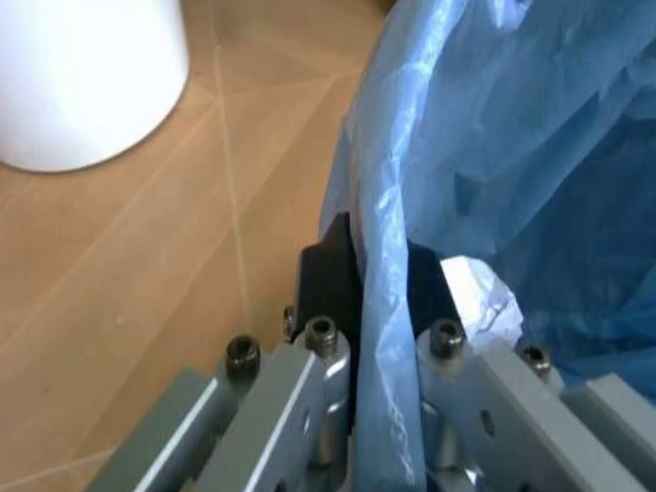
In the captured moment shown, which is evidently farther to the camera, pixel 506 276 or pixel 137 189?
pixel 137 189

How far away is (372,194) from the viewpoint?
0.10m

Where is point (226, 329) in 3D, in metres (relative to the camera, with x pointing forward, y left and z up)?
(0.487, 0.127, -0.078)

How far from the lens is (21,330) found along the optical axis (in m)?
0.47

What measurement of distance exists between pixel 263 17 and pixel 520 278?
27.19 inches

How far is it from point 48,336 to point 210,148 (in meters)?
0.29

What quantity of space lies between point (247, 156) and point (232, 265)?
151 mm

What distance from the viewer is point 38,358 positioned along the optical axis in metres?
0.46

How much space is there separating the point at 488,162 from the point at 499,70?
41mm

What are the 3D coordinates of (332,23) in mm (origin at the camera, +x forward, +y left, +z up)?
(776, -9, 334)

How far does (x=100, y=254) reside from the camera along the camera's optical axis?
1.716 ft

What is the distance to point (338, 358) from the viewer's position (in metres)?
0.09

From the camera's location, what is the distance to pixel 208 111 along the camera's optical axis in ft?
2.13

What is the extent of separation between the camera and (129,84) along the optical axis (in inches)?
21.49

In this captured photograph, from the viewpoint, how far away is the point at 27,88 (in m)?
0.48

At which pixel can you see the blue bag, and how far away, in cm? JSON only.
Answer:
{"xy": [526, 165], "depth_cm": 19.9}

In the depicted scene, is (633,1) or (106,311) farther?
(106,311)

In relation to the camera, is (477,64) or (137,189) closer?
(477,64)
